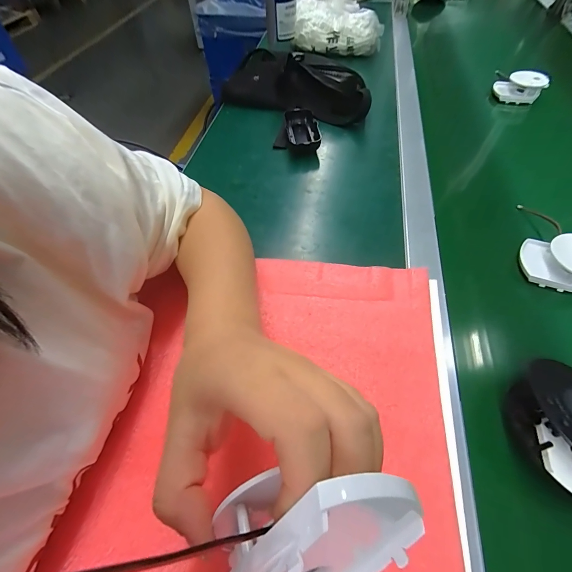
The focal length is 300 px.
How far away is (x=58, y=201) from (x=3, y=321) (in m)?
0.074

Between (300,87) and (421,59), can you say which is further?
(421,59)

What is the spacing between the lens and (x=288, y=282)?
337 mm

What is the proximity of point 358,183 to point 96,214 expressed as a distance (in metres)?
0.376

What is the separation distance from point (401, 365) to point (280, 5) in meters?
0.839

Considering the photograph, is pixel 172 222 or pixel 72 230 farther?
pixel 172 222

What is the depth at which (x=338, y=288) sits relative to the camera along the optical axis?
329 mm

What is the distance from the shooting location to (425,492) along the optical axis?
0.705ft

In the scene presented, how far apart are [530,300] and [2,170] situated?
110.2 cm

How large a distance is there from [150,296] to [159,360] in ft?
0.210

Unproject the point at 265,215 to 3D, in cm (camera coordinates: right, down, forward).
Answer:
(-2.9, -10.1, 42.2)

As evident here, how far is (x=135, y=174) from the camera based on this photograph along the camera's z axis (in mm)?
241

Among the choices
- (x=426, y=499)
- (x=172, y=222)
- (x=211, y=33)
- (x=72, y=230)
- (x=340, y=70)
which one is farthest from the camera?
(x=211, y=33)

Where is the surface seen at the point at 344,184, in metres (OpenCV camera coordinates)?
(0.091, -0.158, 0.461)

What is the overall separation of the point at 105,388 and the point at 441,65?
1430mm

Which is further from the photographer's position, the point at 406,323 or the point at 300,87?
the point at 300,87

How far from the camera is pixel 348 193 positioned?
17.66 inches

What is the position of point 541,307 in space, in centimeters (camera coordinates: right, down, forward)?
(72.0, 6.0, 83.3)

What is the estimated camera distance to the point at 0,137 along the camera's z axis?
15.8 cm

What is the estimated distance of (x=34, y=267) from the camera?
0.179 meters

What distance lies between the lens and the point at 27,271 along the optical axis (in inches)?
6.92

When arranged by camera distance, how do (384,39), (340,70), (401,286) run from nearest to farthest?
(401,286), (340,70), (384,39)

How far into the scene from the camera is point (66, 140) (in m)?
0.190
